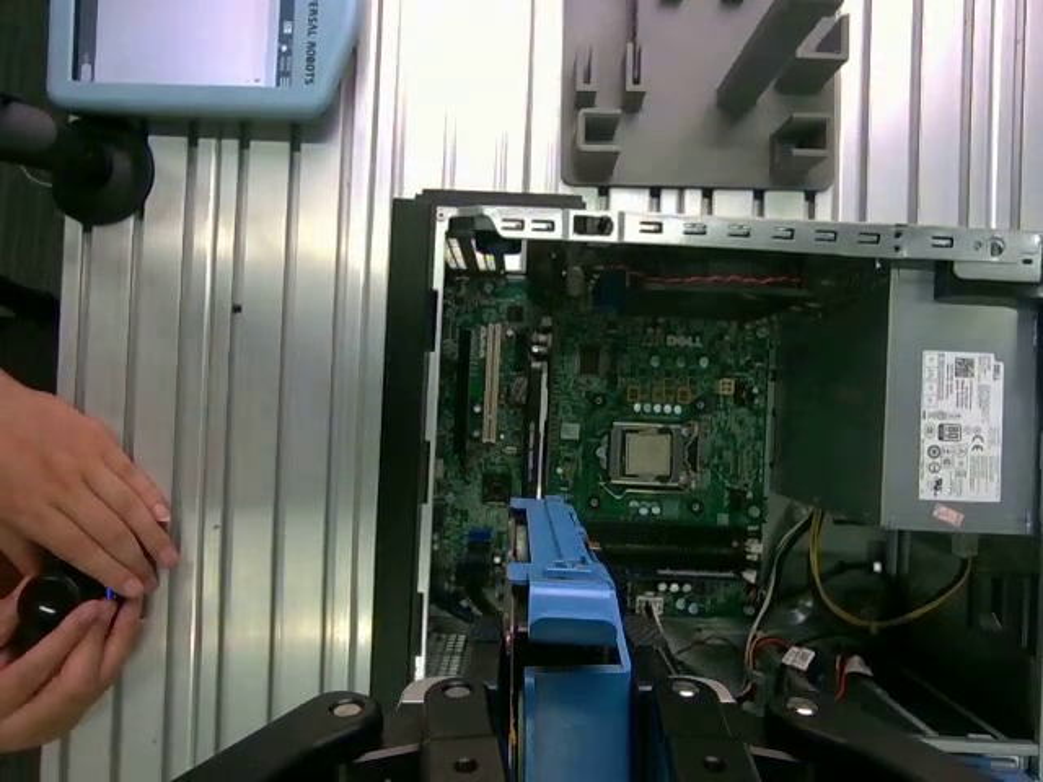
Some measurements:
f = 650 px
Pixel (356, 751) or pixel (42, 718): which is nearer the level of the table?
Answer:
Pixel (42, 718).
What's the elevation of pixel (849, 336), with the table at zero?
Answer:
~115 mm.
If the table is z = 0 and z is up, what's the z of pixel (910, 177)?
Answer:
~0 mm.
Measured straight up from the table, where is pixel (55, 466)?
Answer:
~45 mm.
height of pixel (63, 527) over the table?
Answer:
~53 mm.
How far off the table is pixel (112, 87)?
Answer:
~34 mm.
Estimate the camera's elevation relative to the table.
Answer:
~494 mm.
